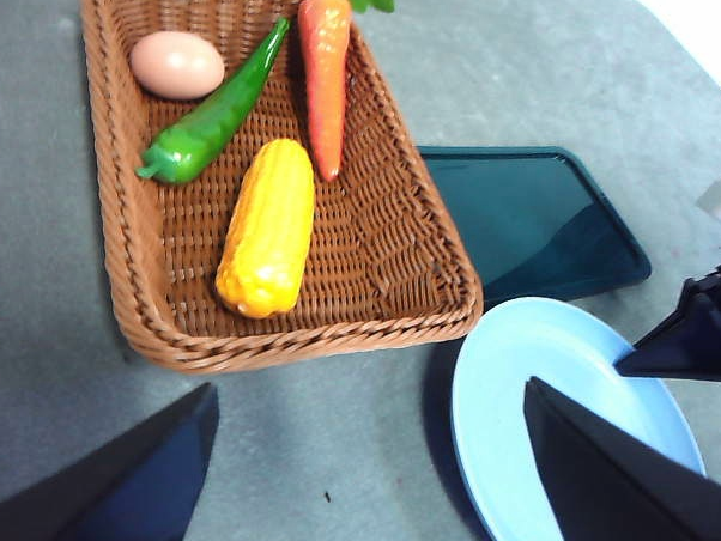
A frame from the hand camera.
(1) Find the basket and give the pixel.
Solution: [137, 263]
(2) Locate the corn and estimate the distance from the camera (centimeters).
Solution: [270, 228], 29.7 cm
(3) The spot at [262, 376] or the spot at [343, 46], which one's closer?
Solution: the spot at [262, 376]
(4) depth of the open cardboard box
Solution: not found
